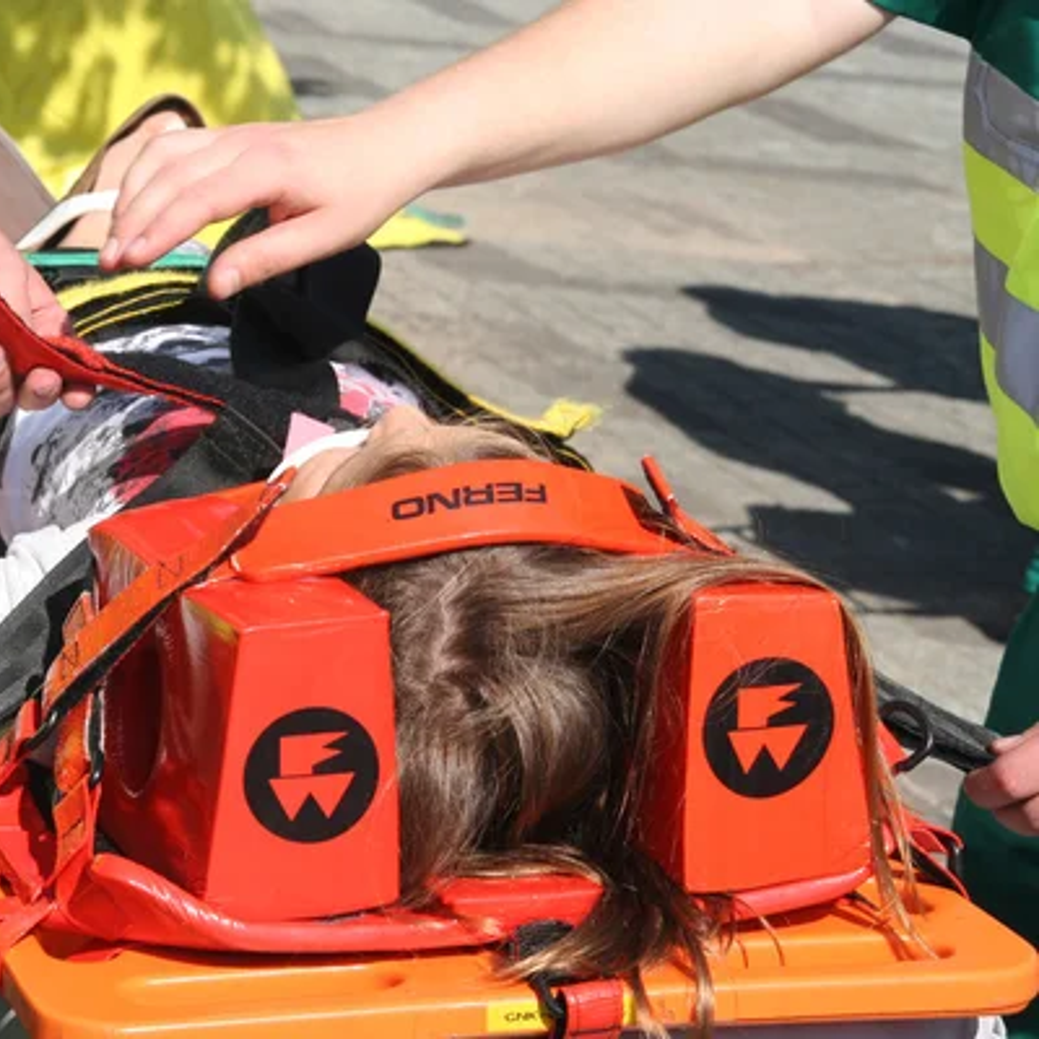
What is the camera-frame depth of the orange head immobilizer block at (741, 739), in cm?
146.5
